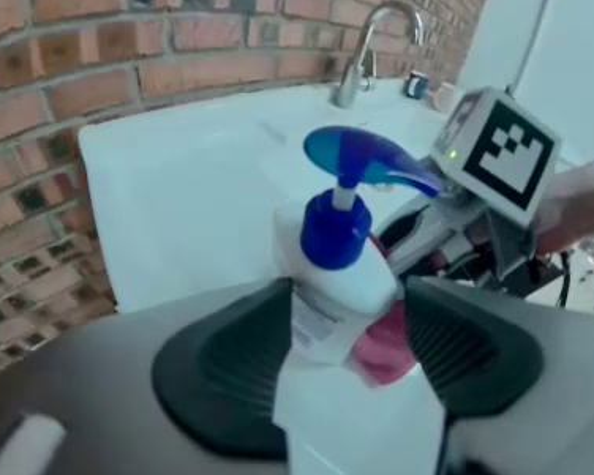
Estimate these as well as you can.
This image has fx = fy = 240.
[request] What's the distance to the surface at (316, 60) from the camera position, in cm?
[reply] 42.3 centimeters
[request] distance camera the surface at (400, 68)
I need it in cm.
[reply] 64.9 centimeters
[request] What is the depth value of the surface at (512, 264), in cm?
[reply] 11.6 centimeters
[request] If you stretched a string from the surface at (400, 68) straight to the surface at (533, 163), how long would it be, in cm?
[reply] 82.0 centimeters
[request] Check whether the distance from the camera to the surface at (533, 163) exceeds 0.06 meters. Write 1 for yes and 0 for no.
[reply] 1
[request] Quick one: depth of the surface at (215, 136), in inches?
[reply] 13.9 inches
